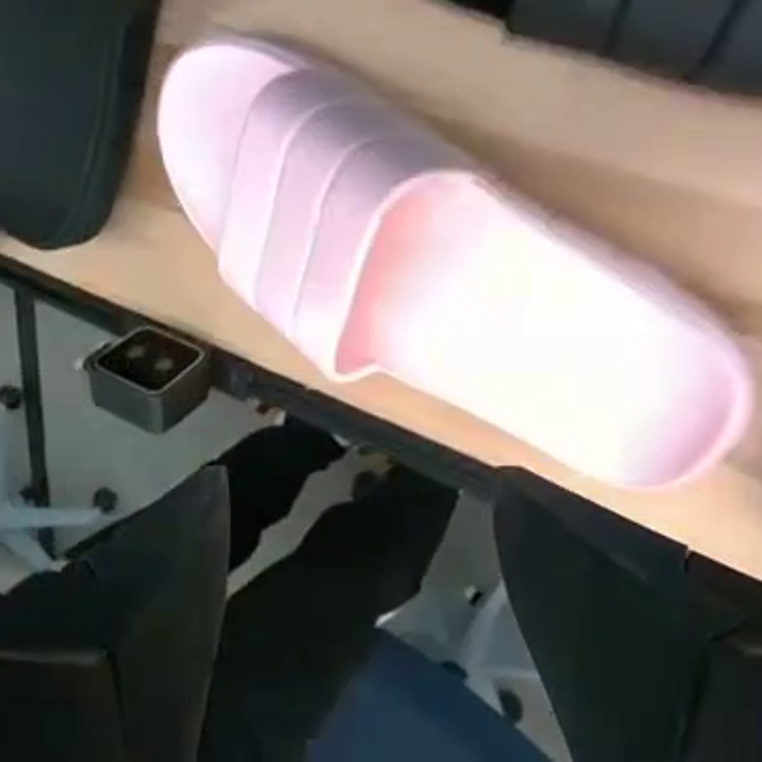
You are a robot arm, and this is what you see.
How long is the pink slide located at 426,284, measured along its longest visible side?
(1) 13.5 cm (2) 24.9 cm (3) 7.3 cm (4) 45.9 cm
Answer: (2)
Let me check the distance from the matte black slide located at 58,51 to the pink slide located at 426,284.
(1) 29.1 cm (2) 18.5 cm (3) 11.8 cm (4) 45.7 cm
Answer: (2)
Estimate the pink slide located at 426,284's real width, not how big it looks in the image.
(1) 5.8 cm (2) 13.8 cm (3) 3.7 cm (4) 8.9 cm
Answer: (4)
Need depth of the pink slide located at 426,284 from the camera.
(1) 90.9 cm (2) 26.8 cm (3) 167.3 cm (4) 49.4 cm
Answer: (2)
